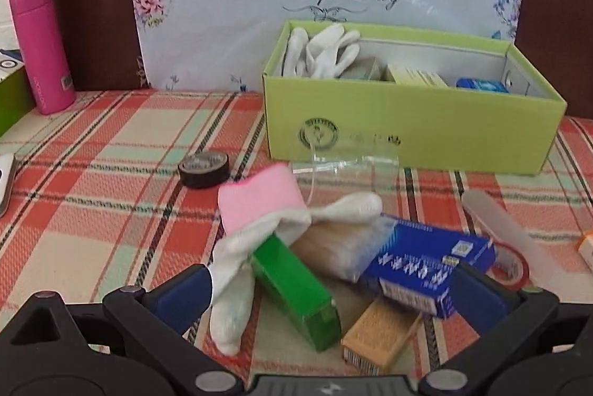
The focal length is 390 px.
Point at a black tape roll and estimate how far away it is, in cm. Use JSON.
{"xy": [204, 166], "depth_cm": 33.3}
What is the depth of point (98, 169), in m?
0.347
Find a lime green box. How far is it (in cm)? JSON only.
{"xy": [409, 126], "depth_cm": 34.1}
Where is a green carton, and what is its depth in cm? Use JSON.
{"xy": [296, 290], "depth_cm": 19.6}
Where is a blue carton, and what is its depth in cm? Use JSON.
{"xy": [430, 258], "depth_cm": 22.1}
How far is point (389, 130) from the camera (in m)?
0.345
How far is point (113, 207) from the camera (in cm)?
31.0
